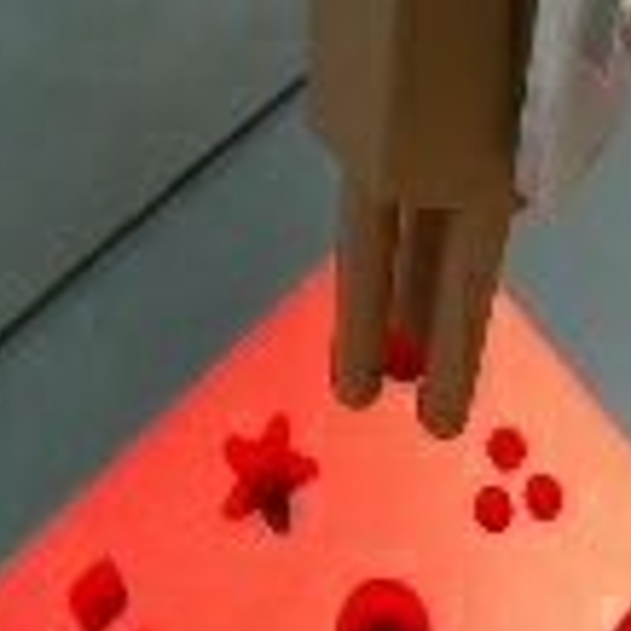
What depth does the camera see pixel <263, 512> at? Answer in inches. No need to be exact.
Approximately 15 inches.

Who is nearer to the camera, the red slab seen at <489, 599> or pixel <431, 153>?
Pixel <431, 153> is nearer the lens.

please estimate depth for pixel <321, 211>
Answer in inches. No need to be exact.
18 inches from the camera.

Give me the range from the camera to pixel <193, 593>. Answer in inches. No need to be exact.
Somewhere near 14 inches.

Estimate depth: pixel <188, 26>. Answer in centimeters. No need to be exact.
The camera is 46 centimeters from pixel <188, 26>.

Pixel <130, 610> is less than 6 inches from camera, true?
no

